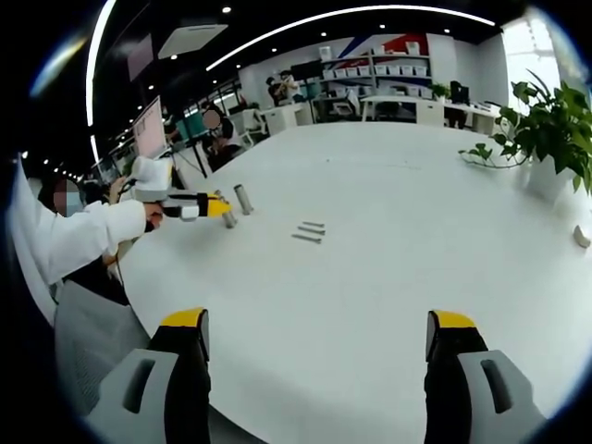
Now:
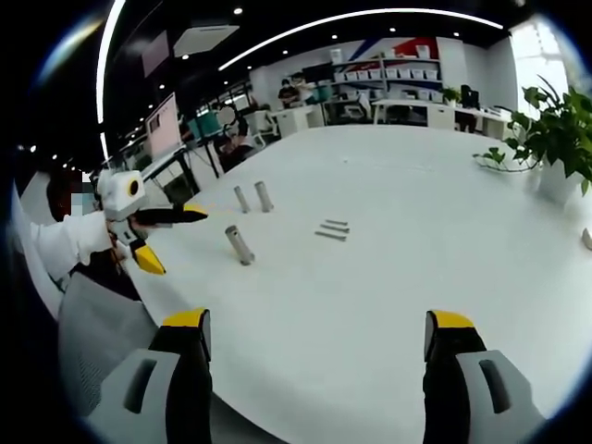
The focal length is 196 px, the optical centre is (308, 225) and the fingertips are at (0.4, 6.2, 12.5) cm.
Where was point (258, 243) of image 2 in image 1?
[238, 247]
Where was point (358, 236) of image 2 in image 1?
[336, 237]
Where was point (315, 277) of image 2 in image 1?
[292, 281]
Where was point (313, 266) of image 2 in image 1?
[289, 270]
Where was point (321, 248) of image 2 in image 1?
[298, 250]
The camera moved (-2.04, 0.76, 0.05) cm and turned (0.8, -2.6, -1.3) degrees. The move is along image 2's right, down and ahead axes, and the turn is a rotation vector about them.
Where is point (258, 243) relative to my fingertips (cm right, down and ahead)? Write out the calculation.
In image 1: (238, 247)
Lens distortion: too large to triangulate
Depth by eye: about 33.3 cm
Right of the camera: about -8.7 cm
Down from the camera: about 3.1 cm
From the fingertips = (right, down, depth) - fingertips = (-8.7, 3.1, 33.3) - (0.4, 6.2, 12.5) = (-9.1, -3.1, 20.8) cm
Is that point where the fingertips would close? no
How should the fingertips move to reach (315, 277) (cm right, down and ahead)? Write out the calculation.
In image 1: (292, 281)
Lens distortion: too large to triangulate
Depth by eye: about 25.2 cm
Right of the camera: about 1.0 cm
Down from the camera: about 6.9 cm
From the fingertips = (right, down, depth) - fingertips = (1.0, 6.9, 25.2) - (0.4, 6.2, 12.5) = (0.6, 0.7, 12.7) cm
Is that point where the fingertips would close? no
